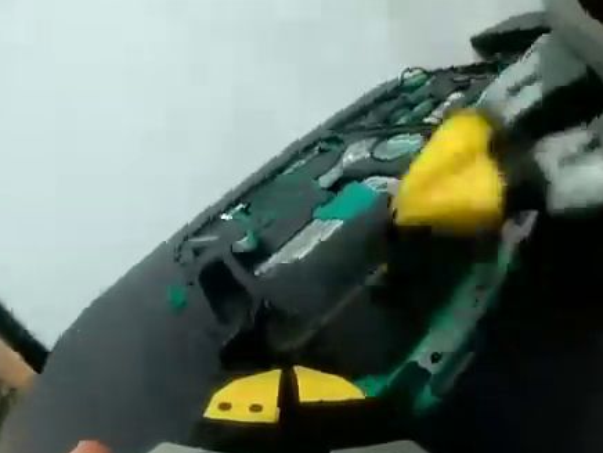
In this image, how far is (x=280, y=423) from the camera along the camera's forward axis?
0.067 m

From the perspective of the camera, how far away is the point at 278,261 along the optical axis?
0.717ft

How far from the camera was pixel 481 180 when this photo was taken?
98mm

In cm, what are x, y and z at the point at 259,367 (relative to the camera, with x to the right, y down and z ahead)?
(-2.2, 7.5, 14.2)

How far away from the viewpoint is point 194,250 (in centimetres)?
32.6

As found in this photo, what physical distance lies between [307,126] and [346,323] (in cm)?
62.9

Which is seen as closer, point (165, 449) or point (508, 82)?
point (165, 449)

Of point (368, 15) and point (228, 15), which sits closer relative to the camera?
point (228, 15)

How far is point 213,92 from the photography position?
56.8cm

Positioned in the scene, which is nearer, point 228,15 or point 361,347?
point 361,347

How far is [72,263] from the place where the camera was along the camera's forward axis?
1.602 ft

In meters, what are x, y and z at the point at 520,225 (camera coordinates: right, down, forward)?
(0.120, -0.002, 0.126)

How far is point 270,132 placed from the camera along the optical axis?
65.3 cm

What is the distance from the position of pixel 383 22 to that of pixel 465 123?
899mm

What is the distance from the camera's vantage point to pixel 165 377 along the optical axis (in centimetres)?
21.0

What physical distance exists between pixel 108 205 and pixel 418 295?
598mm

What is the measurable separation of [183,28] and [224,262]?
55.5cm

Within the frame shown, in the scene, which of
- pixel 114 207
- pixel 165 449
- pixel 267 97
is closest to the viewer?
pixel 165 449

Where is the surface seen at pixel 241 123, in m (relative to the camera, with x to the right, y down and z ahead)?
(-0.131, -0.229, 0.615)

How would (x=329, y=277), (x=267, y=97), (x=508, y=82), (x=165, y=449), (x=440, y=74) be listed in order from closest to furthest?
(x=165, y=449) → (x=508, y=82) → (x=329, y=277) → (x=440, y=74) → (x=267, y=97)

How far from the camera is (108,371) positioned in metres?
0.261

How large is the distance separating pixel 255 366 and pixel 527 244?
157mm

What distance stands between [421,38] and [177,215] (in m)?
0.995
